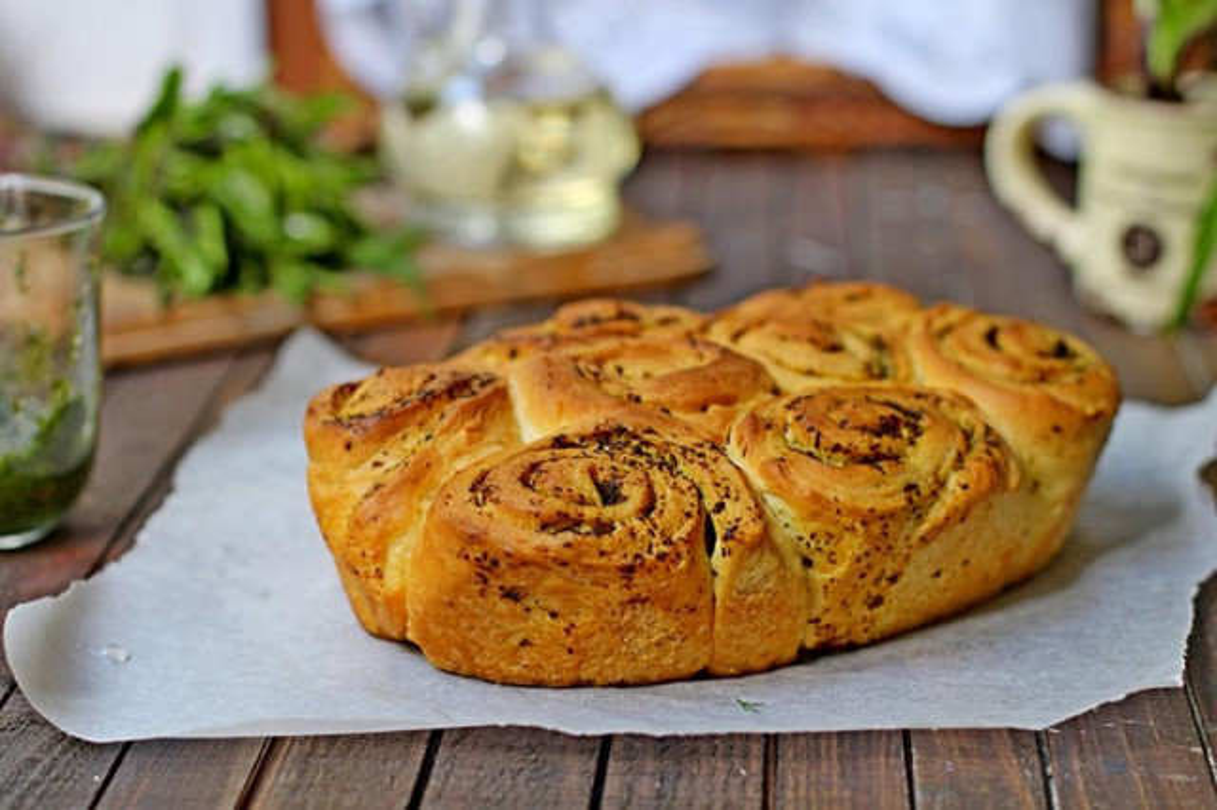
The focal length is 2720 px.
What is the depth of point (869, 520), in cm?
75.6
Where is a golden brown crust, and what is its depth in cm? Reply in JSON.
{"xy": [704, 483], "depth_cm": 75.1}
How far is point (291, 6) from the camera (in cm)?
137.9
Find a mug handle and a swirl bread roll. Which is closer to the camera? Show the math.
Mug handle: pixel (1025, 170), depth ≈ 107.2 cm
Swirl bread roll: pixel (603, 563), depth ≈ 73.0 cm
Comparison: 73.0 < 107.2
Closer: swirl bread roll
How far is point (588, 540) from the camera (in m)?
0.730
